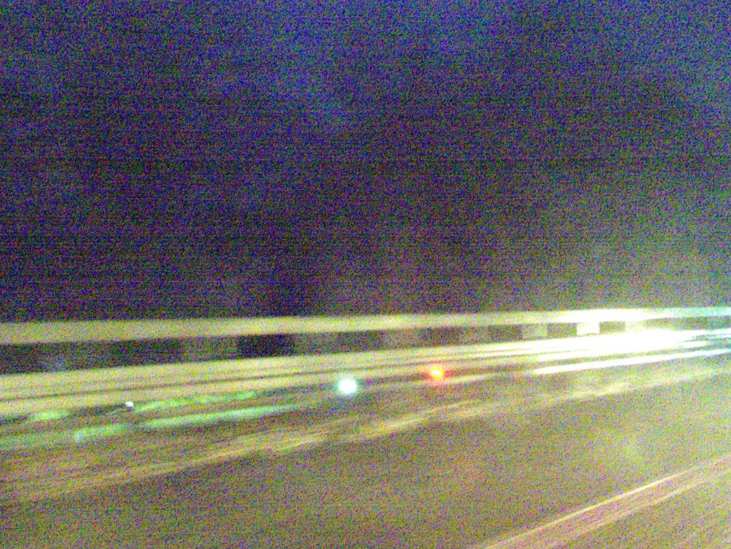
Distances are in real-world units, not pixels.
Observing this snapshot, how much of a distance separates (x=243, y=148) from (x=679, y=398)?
1189 centimetres

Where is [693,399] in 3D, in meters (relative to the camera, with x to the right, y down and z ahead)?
(4.29, 1.58, 8.51)

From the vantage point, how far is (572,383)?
9.03 meters

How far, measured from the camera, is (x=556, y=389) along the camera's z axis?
27.9ft

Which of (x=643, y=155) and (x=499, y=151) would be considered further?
(x=499, y=151)

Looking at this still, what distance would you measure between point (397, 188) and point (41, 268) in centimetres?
1028

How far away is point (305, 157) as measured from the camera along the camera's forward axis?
18.0 meters

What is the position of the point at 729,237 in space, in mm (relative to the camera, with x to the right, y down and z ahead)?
(23782, -2283, 42744)

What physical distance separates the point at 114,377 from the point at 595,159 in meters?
13.8

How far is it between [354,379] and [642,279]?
8741mm

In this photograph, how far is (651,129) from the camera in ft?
50.2

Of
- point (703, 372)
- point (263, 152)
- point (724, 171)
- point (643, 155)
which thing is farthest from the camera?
point (724, 171)

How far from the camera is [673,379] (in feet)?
33.0

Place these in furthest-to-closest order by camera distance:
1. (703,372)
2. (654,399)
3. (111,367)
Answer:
(703,372) → (654,399) → (111,367)

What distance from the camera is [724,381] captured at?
996cm

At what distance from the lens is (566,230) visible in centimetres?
1751

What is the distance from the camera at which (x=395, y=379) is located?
25.1ft

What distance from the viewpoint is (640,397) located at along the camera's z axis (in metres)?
8.62

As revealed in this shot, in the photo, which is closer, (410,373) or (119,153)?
(410,373)

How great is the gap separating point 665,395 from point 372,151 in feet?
27.3

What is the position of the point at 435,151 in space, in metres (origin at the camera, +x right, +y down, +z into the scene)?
(1.62, -2.77, 15.01)

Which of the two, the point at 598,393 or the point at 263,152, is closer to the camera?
the point at 598,393

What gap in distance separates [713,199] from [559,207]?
35045mm
